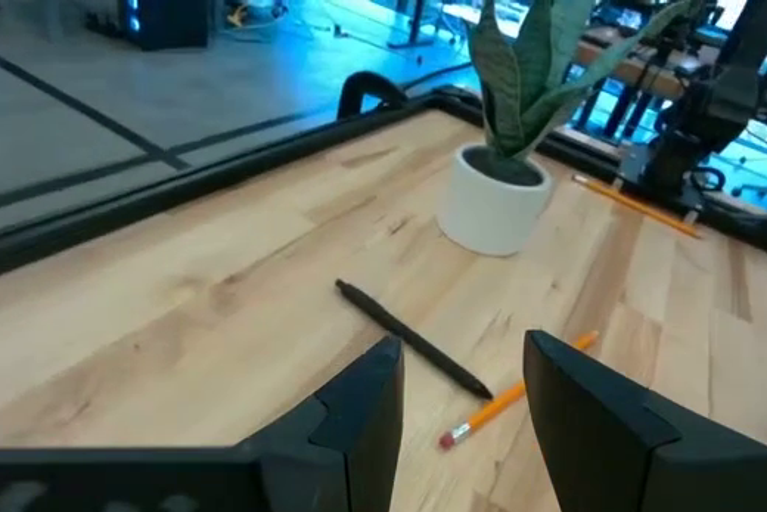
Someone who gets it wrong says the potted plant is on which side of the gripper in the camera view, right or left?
Left
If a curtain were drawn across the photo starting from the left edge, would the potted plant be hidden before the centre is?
No
